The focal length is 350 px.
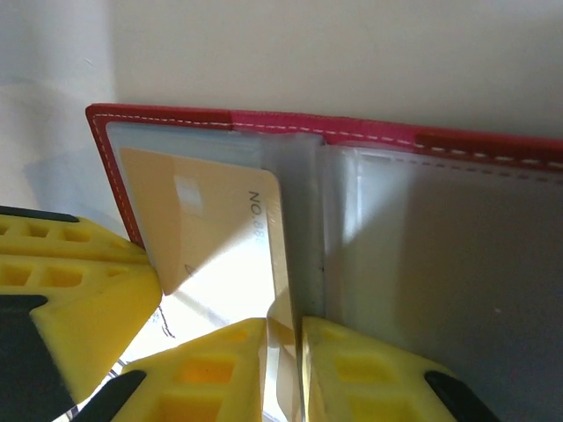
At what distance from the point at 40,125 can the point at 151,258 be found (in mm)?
90

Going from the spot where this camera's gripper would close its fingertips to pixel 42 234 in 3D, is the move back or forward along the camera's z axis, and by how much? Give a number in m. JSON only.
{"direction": "forward", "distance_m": 0.027}

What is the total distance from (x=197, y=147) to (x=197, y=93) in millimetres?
16

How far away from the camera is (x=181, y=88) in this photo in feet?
0.293

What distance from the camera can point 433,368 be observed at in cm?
6.4

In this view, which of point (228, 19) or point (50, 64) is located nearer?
point (228, 19)

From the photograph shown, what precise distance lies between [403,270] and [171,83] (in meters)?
0.073

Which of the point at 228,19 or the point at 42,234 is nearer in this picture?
the point at 228,19

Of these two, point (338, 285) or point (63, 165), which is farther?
point (63, 165)

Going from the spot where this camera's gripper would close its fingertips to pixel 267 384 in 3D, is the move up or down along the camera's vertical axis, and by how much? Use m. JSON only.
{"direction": "down", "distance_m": 0.020}

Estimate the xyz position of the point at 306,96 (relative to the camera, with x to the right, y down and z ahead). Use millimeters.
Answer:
(5, -23, 69)

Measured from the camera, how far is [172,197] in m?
0.093

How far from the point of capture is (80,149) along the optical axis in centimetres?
13.9

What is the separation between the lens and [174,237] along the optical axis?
0.333ft

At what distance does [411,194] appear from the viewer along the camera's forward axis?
0.060 meters

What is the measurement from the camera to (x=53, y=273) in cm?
10.1

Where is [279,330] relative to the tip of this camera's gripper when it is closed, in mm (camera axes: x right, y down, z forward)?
(-1, -3, -5)

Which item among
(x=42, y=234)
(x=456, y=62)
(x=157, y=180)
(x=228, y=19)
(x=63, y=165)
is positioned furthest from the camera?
(x=63, y=165)

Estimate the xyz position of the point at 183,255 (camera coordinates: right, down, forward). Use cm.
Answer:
(-2.9, 1.3, 10.3)

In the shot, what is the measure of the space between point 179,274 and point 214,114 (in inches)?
2.14

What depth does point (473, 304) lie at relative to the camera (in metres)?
0.063

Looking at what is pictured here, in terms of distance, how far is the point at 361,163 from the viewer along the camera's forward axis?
0.206 ft

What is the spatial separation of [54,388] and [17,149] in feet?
0.476

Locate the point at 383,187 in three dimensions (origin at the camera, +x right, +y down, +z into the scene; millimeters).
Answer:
(19, -4, 63)

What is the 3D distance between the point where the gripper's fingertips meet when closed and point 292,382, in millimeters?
14

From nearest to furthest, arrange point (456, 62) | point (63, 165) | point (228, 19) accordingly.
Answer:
point (456, 62) < point (228, 19) < point (63, 165)

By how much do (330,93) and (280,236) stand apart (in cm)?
3.1
